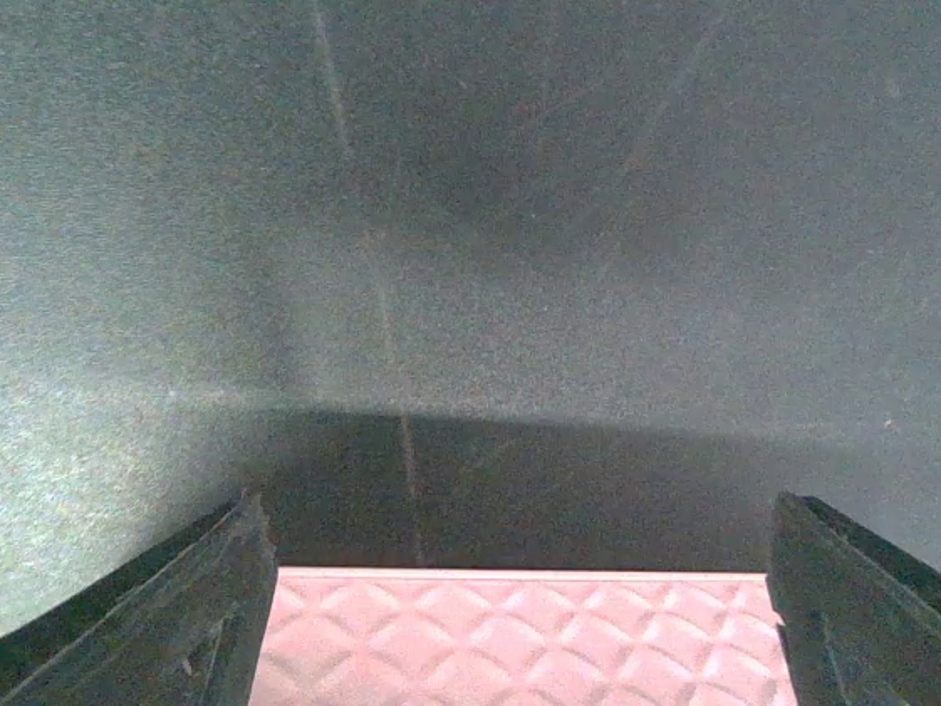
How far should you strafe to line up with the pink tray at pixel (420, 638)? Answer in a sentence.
Taken left-right from the claw, the pink tray at pixel (420, 638) is located 0.019 m left.
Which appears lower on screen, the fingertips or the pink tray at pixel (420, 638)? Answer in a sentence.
In the picture, the pink tray at pixel (420, 638) appears lower than the fingertips.
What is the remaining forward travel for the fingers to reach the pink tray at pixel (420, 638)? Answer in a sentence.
Along the gripper's pointing direction, the pink tray at pixel (420, 638) lies ahead of the fingertips by 0.014 m.
